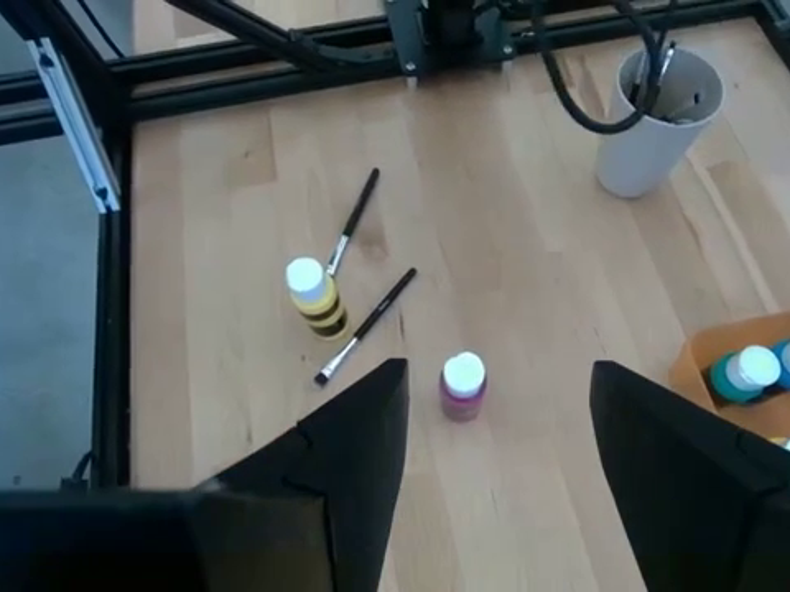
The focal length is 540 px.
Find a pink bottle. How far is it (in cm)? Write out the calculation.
Position in the image: (463, 377)
Endpoints: (440, 387), (486, 387)
Apparent span = 486 - 440 = 46 px
True span ≈ 3.1 cm
Depth = focal length * true span / apparent span = 540 * 3.1 / 46 = 36.4 cm
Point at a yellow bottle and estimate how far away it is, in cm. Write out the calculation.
Position in the image: (313, 288)
Endpoints: (297, 308), (336, 288)
Apparent span = sqrt((336 - 297)^2 + (308 - 288)^2) = 44 px
True span ≈ 3.2 cm
Depth = focal length * true span / apparent span = 540 * 3.2 / 44 = 39.3 cm
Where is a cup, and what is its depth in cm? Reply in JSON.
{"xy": [642, 153], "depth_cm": 45.1}
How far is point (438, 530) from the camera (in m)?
0.403
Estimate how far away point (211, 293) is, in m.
0.481
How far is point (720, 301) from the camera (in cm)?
48.0
